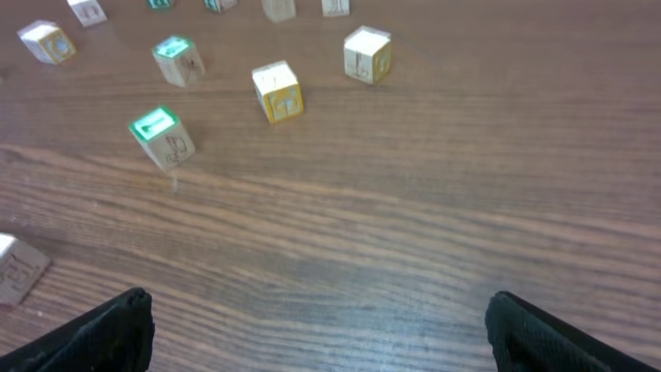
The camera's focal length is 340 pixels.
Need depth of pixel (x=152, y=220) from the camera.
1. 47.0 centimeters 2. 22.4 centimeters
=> 2
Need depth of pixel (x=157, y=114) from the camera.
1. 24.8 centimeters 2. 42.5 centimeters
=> 1
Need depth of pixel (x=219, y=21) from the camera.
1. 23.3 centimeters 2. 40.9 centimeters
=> 2
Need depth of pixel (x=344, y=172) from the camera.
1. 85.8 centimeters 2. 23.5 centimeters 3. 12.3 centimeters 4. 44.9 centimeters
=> 2
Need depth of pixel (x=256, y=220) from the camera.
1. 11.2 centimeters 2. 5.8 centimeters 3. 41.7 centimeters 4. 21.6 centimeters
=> 4
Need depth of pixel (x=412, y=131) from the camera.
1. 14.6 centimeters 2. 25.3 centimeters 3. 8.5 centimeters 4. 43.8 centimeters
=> 2
